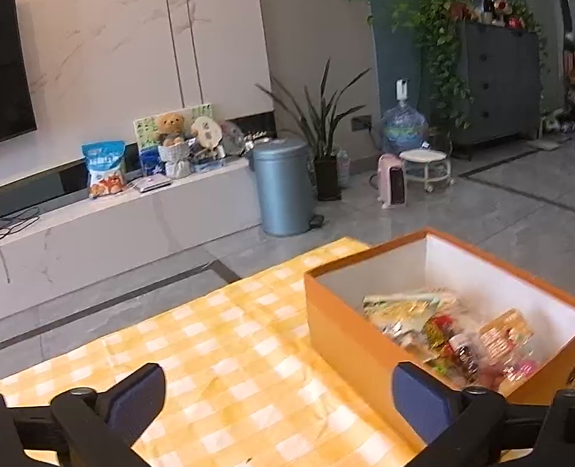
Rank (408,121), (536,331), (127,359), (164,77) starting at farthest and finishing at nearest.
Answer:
(408,121) → (164,77) → (127,359) → (536,331)

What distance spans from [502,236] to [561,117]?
9.673ft

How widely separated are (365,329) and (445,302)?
186 millimetres

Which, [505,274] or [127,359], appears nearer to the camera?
[505,274]

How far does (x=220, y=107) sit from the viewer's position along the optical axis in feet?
6.756

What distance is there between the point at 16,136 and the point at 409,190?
1.956 meters

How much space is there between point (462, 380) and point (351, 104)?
89.87 inches

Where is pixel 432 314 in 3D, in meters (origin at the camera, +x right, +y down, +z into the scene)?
(0.172, 0.094, 0.482)

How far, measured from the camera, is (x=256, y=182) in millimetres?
1985

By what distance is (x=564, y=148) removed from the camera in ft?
9.840

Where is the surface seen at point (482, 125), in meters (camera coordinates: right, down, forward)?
(1.360, -0.781, 2.744)

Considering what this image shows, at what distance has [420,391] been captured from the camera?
0.112 meters

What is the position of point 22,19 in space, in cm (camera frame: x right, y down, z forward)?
(-110.3, -93.7, 140.8)

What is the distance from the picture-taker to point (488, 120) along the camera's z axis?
276.8cm

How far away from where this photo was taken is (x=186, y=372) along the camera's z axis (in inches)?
21.29

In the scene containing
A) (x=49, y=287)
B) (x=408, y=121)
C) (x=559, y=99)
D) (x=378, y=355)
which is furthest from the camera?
(x=559, y=99)

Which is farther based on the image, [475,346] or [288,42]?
[288,42]

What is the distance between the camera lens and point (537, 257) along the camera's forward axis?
4.878ft

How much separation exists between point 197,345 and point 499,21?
3.389 m

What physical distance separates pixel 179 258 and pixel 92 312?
467 mm

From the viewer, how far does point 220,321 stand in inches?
25.42

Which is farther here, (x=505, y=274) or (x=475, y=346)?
(x=505, y=274)

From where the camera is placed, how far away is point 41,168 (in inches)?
65.43
